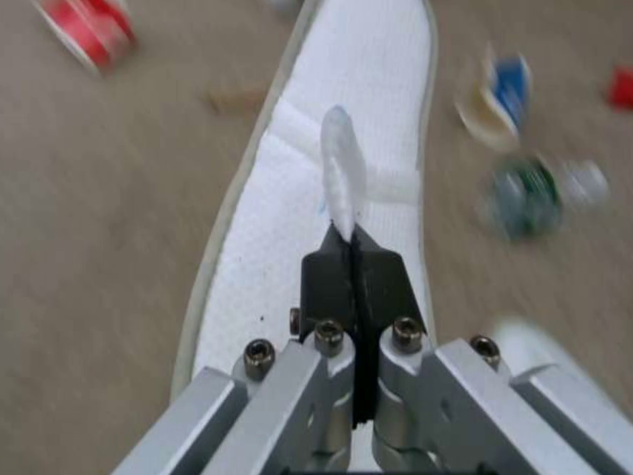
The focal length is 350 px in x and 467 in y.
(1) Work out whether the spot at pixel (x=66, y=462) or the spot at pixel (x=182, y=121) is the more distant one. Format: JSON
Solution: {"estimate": "spot at pixel (x=182, y=121)"}
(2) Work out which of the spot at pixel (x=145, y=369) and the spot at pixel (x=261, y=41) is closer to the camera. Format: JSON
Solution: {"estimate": "spot at pixel (x=145, y=369)"}
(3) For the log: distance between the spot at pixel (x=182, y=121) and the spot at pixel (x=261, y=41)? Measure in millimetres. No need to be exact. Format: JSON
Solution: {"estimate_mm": 217}
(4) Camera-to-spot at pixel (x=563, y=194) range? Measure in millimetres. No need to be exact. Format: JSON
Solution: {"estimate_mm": 444}
